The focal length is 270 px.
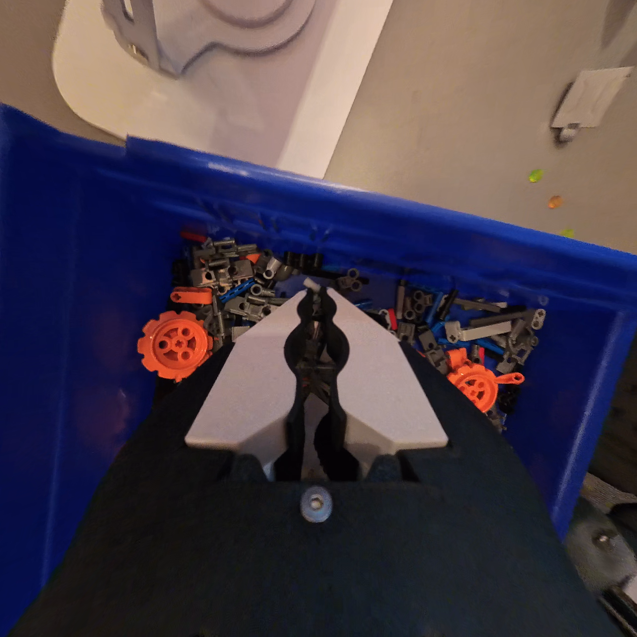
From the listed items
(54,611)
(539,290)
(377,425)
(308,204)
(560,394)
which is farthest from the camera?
(560,394)

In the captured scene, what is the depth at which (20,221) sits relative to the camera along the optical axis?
0.270 feet

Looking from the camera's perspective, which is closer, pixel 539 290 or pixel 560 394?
pixel 539 290

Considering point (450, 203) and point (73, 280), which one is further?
point (450, 203)

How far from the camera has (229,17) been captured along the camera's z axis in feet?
0.50

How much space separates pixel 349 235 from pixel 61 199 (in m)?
0.11

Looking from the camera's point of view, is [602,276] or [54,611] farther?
[602,276]

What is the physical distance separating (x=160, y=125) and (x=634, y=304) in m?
0.29

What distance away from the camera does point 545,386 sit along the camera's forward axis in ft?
0.62

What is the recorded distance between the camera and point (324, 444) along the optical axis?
195 millimetres

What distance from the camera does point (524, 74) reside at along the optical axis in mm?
181

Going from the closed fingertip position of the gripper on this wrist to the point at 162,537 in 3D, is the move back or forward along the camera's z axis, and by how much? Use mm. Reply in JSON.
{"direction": "back", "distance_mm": 107}

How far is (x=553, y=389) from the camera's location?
18.3 centimetres

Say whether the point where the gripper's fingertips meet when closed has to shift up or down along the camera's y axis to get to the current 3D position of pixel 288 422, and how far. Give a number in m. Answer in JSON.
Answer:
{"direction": "down", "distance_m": 0.042}

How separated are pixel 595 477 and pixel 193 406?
0.33 metres

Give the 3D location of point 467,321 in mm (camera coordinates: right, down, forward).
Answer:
(111, 2, 199)

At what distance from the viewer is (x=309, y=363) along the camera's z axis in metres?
0.18

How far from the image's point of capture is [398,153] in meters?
0.18

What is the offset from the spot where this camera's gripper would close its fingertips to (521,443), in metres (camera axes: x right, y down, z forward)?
(0.148, 0.107, 0.044)

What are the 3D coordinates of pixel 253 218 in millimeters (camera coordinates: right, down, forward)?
(-28, -43, 116)

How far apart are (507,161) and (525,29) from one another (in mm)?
81

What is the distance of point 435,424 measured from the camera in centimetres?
6.7

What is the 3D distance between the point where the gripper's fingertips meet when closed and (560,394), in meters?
0.18

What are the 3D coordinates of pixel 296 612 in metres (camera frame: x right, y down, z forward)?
(-0.003, 0.042, 0.038)

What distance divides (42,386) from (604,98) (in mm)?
335

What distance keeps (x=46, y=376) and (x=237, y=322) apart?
92 millimetres

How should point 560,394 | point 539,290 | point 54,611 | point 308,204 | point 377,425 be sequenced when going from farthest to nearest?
point 560,394
point 539,290
point 308,204
point 377,425
point 54,611
